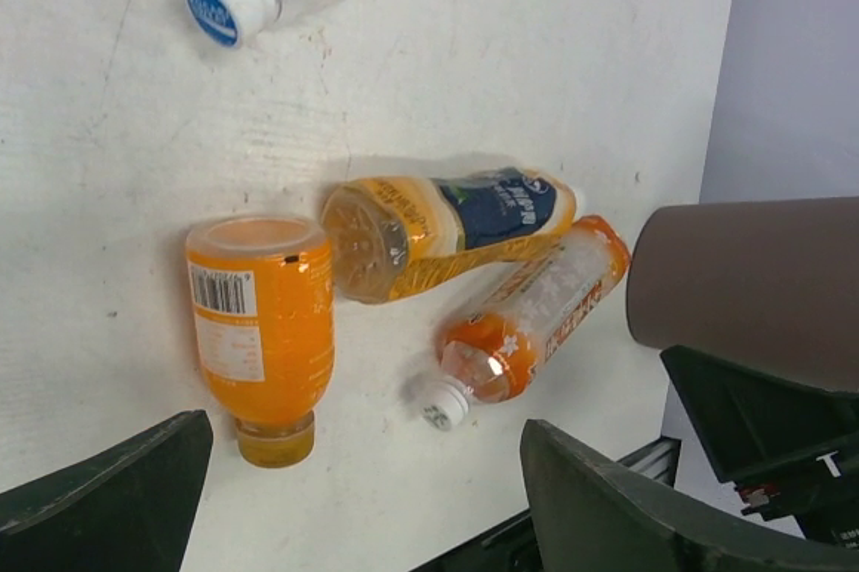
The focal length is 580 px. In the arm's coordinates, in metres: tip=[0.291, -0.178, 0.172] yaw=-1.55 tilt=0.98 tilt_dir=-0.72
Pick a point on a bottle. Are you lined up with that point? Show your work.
Bottle: pixel (492, 348)
Going straight down, the gripper lands at: (125, 342)
Error right in the picture ≈ 0.212 m
Error up in the picture ≈ -0.025 m
Picture right, in the arm's axes = (cos(yaw), sin(yaw)) = (cos(-1.55), sin(-1.55)) = (0.021, -1.000)
Picture up, in the arm's axes = (-sin(yaw), cos(yaw)) = (1.000, 0.021)
Move = error right × picture right + error up × picture up = 0.212 × (0.021, -1.000) + (-0.025) × (1.000, 0.021) = (-0.021, -0.213) m
Goal = tip + move = (0.291, -0.178) + (-0.021, -0.213) = (0.270, -0.391) m
Length of the move = √((-0.021)² + (-0.213)²) = 0.214 m
Lined up (within 0.02 m)? 0.214 ≥ 0.02, so no
